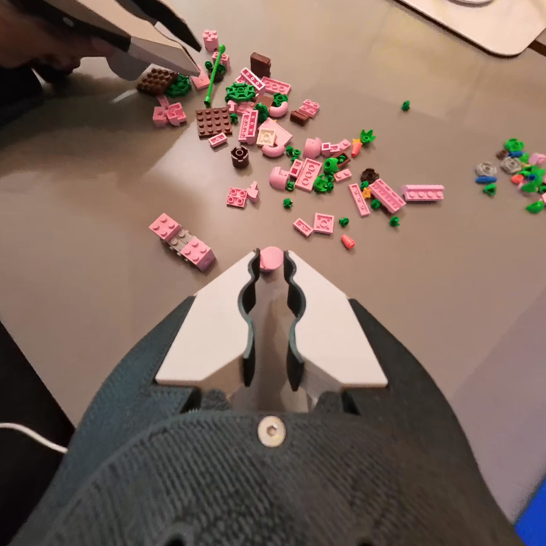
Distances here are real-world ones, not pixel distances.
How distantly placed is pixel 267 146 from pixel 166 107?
0.11 m

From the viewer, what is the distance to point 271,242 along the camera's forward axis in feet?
0.63

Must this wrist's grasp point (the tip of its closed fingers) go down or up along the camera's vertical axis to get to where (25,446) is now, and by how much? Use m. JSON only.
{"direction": "down", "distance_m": 0.122}

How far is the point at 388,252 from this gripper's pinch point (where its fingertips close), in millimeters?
105

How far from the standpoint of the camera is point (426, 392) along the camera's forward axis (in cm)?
6.1

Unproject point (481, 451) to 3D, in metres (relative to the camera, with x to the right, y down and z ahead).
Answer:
(0.139, 0.118, 0.152)

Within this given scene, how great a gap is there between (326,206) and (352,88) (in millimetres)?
150

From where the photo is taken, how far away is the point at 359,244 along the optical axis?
0.19 metres

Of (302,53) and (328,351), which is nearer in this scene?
(328,351)

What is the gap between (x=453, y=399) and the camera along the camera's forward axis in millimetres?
161

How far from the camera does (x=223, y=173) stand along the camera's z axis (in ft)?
0.69

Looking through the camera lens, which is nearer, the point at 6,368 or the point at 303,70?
the point at 6,368

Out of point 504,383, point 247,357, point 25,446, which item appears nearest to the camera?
point 247,357

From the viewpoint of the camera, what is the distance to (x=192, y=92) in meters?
0.24

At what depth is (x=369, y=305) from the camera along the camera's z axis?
0.588ft

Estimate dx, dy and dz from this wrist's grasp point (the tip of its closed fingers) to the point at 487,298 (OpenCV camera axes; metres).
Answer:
(0.171, 0.035, 0.030)

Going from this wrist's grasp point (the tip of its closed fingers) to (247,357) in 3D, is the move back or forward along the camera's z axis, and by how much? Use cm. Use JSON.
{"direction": "back", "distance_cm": 8.2}

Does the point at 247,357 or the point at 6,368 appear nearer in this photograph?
the point at 247,357

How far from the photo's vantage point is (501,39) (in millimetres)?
269

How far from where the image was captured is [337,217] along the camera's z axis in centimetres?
20.1

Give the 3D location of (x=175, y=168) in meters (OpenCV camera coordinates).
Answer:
(-0.090, -0.096, 0.211)

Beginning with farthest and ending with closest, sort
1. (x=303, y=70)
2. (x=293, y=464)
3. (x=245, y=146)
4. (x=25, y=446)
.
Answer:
(x=303, y=70)
(x=245, y=146)
(x=25, y=446)
(x=293, y=464)

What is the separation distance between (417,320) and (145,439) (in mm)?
188

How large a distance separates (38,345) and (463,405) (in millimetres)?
304

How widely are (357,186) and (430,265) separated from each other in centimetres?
9.2

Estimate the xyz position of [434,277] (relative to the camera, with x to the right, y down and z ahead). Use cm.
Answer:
(13.2, 0.4, 18.7)

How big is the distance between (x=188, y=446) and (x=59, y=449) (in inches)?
6.71
